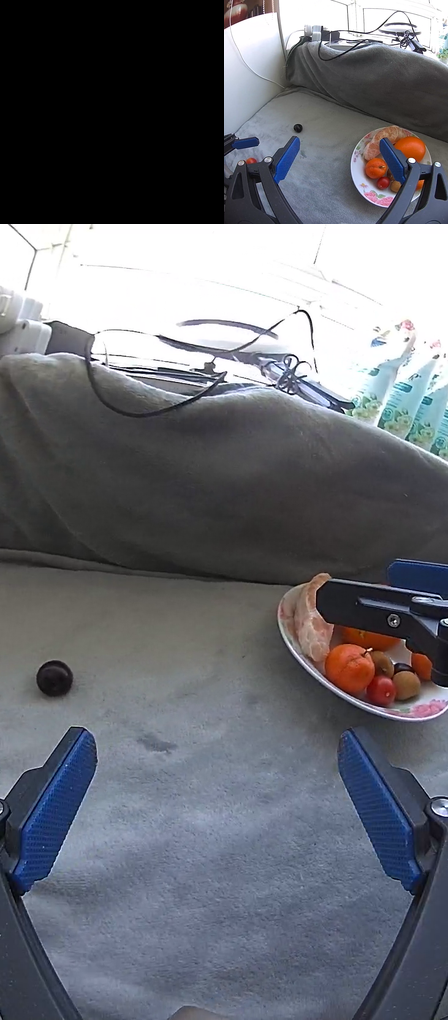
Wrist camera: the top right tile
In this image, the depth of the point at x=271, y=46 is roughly 32.2 centimeters.
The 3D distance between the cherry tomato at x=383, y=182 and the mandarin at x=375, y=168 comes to 3.4 centimeters.
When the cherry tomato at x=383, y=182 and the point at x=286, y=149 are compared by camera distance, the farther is the cherry tomato at x=383, y=182.
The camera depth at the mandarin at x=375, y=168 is 15.7 centimeters.
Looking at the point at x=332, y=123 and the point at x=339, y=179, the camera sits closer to the point at x=339, y=179.
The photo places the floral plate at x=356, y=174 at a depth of 16.2 centimeters.
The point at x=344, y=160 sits 21.0 centimeters from the camera.
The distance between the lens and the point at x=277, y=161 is 6.9 centimeters.
